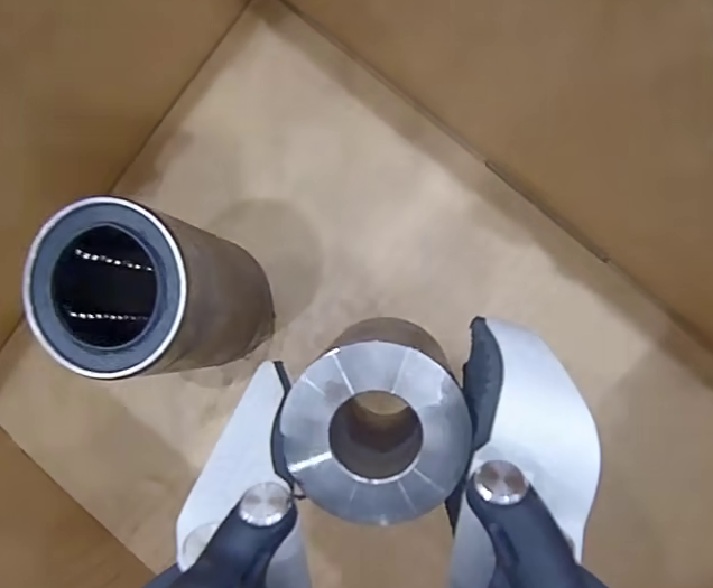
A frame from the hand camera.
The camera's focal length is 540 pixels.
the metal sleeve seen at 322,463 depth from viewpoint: 100 millimetres
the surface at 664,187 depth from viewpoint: 122 millimetres
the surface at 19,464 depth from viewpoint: 224 millimetres
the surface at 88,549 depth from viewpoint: 207 millimetres
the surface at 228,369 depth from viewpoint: 218 millimetres
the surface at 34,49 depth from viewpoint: 167 millimetres
